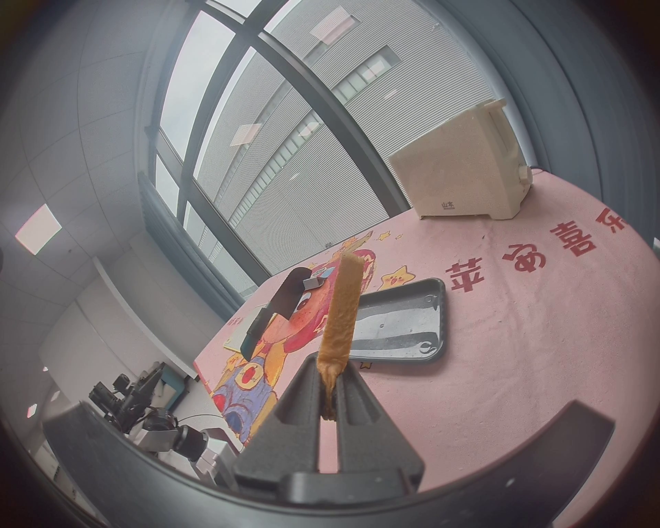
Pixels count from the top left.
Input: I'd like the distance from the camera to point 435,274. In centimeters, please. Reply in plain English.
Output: 21.7 centimeters, roughly.
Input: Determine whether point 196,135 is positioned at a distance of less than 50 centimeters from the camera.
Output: no
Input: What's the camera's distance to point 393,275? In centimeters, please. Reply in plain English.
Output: 27.7 centimeters.
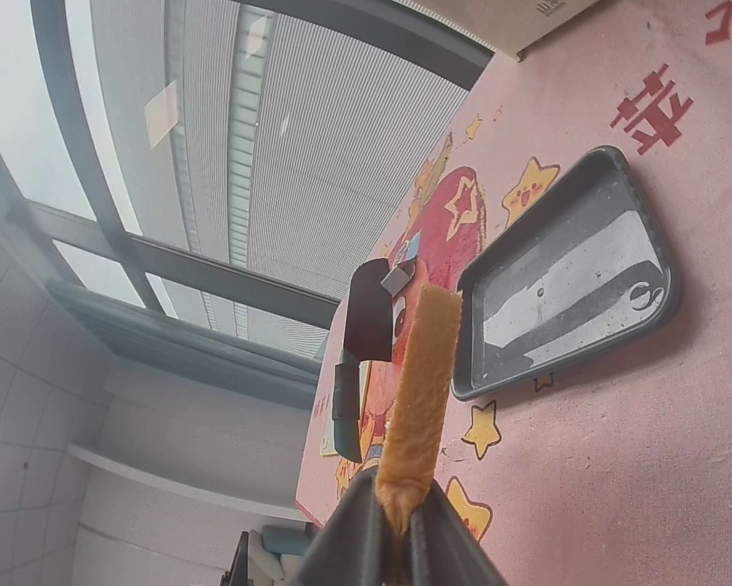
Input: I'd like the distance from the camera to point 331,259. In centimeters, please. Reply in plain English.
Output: 153.7 centimeters, roughly.
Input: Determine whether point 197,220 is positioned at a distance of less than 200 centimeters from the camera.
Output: yes
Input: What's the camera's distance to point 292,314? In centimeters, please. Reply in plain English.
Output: 176.0 centimeters.
